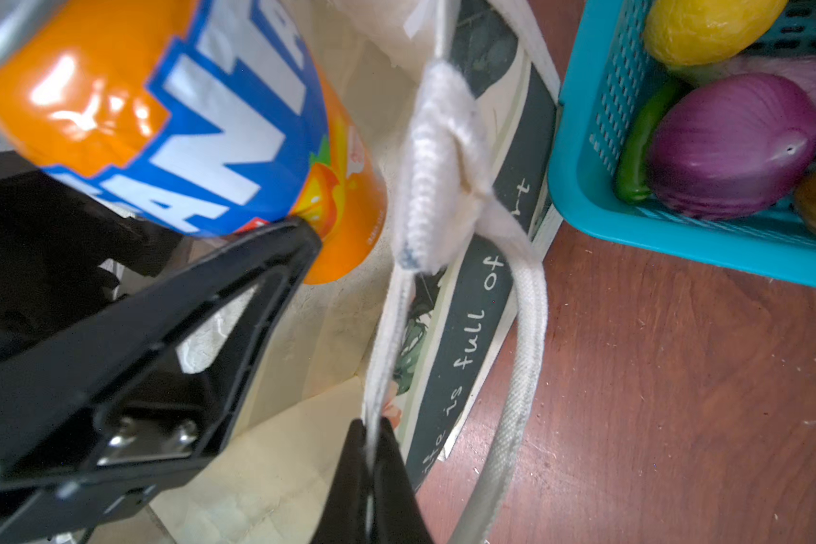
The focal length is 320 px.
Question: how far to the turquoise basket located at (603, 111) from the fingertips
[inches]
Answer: Approximately 8.2 in

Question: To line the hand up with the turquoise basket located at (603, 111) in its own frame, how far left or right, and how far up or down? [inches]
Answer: Right: 5.4 in, up: 2.8 in

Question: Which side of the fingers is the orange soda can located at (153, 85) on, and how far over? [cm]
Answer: Left: 3.6 cm

